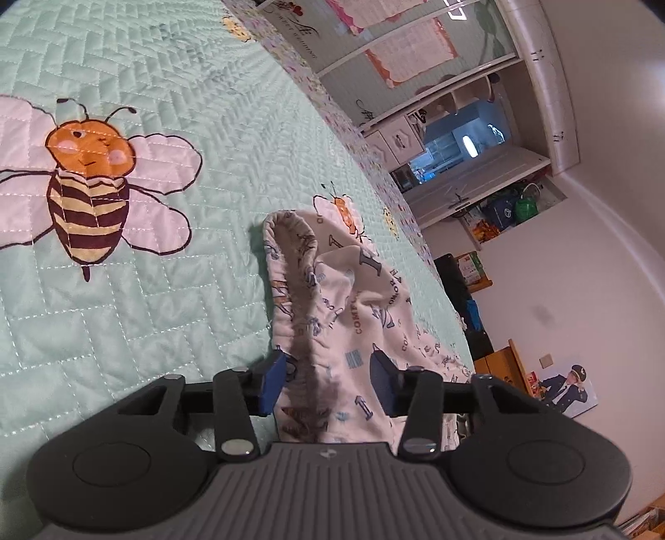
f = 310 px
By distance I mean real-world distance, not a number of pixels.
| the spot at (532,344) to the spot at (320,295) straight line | 2.32 meters |
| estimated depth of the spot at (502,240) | 2.53 meters |
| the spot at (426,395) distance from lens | 0.09 meters |
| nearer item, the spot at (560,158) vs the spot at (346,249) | The spot at (346,249) |
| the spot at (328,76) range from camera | 1.90 meters |
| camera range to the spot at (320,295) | 0.19 meters |
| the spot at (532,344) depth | 1.89 meters |
